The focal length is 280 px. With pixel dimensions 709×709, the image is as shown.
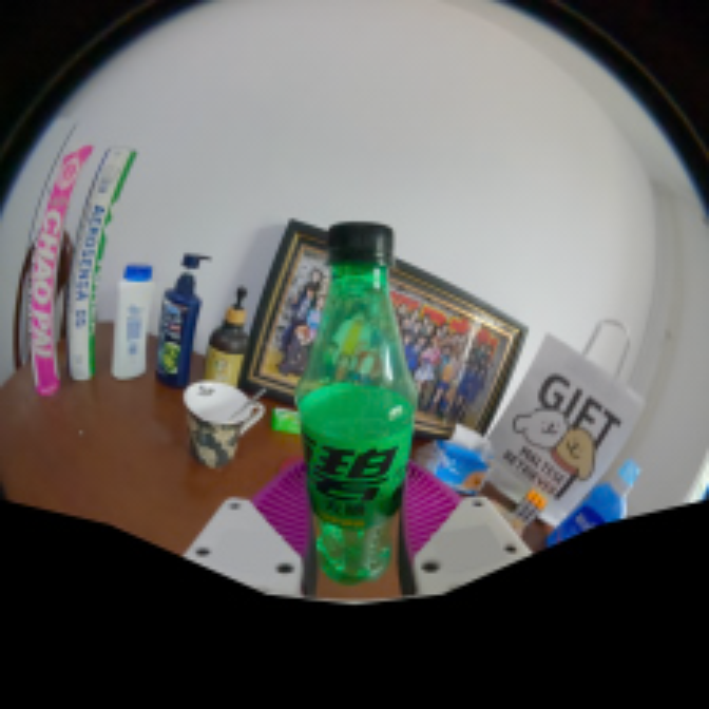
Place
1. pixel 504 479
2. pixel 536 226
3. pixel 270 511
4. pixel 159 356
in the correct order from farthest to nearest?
1. pixel 536 226
2. pixel 504 479
3. pixel 159 356
4. pixel 270 511

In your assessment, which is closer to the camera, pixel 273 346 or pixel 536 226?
pixel 273 346

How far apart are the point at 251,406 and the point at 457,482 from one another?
1.329 ft

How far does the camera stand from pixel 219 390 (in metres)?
0.364

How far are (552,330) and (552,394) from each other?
0.333 metres

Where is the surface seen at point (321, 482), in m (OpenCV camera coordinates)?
(-0.014, 0.053, 0.105)

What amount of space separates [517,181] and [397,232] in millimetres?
397

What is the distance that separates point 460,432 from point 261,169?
26.54 inches

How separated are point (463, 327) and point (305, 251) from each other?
38.4 cm

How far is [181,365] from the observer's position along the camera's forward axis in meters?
0.429

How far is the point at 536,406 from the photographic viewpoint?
493 millimetres

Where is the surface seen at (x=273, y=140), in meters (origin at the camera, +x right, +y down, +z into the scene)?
(-0.179, -0.470, 0.454)

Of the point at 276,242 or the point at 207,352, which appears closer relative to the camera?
the point at 207,352

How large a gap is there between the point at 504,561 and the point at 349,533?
0.263ft

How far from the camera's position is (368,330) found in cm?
9.7

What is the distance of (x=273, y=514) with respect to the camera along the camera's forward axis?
0.298ft

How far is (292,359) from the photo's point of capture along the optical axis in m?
0.550

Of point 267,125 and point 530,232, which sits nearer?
point 267,125

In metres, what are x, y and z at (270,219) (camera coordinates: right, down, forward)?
(-0.180, -0.284, 0.522)

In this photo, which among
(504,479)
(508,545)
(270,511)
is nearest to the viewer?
(508,545)

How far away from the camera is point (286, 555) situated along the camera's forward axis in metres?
0.067

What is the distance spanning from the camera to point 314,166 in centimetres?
49.1

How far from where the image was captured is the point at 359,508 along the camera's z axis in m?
0.107
